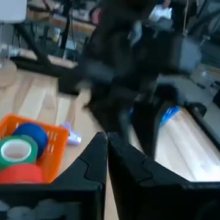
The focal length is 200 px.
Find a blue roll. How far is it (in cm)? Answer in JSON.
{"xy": [32, 134], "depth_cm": 32.2}
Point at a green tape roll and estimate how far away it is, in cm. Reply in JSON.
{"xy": [13, 151], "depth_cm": 29.4}
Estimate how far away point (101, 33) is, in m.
0.249
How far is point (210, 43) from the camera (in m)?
4.543
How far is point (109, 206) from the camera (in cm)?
31.6
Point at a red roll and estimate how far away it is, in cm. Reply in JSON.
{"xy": [16, 174], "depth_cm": 24.7}
